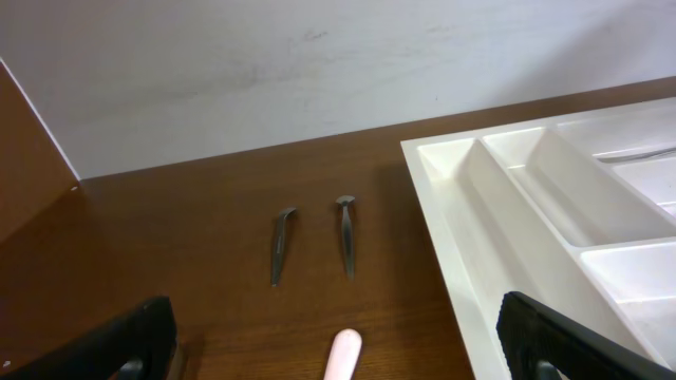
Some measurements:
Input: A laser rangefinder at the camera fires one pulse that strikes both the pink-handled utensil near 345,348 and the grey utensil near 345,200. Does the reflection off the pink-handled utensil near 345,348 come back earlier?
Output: Yes.
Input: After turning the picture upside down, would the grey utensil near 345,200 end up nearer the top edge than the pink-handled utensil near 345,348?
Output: No.
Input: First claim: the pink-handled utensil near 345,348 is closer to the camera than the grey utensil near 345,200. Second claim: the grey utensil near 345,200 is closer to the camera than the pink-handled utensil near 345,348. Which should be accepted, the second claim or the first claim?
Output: The first claim.
